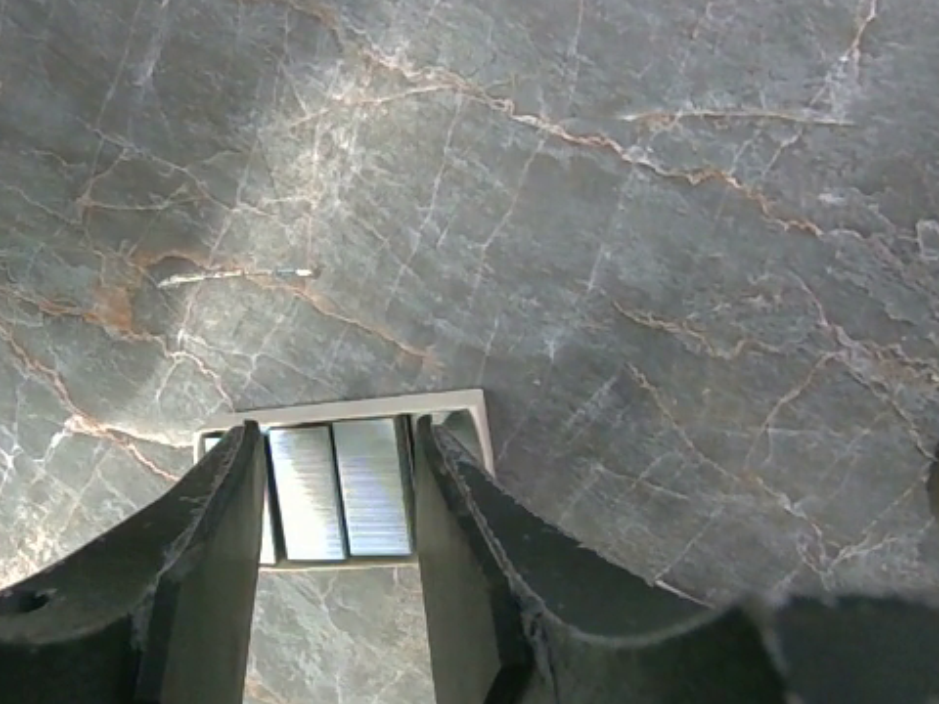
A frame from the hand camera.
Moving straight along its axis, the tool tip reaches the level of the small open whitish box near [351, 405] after 13 millimeters.
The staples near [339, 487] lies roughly 15 millimeters from the fingertips.
